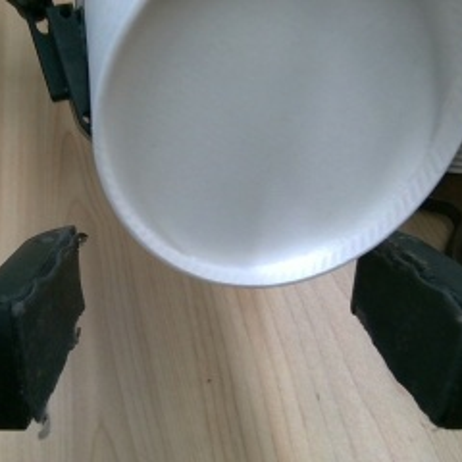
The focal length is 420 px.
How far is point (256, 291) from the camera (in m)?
0.206
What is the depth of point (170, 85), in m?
0.072
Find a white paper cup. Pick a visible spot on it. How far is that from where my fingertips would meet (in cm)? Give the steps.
Where the fingertips would meet: at (216, 262), depth ≈ 11.2 cm
White paper cup: at (282, 110), depth ≈ 6.9 cm
Forward = object depth - fingertip depth = 6.9 - 11.2 = -4.3 cm
Right of the fingertips ≈ 0.7 cm
Down from the fingertips ≈ -2.8 cm
Straight-line distance = √(forward² + right² + down²) = √((-4.3)² + 0.7² + (-2.8)²) = 5.2 cm
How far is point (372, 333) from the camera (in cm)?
9.2
